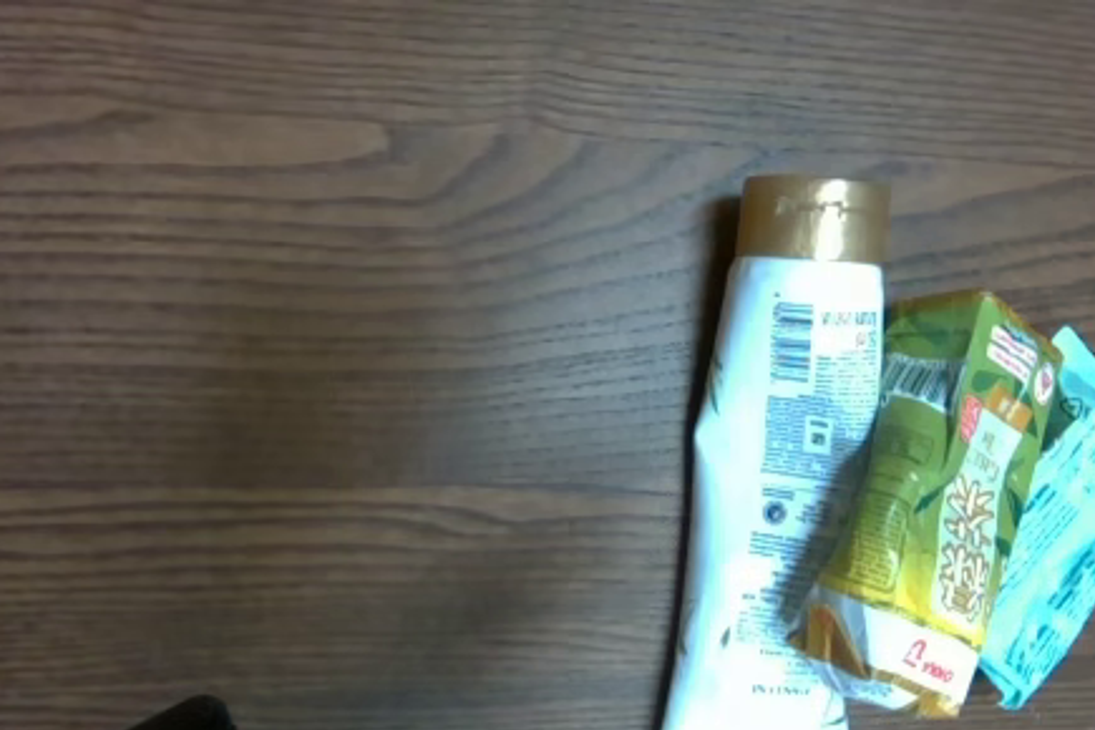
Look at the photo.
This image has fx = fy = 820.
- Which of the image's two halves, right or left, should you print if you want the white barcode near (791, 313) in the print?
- right
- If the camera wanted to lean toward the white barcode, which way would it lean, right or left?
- right
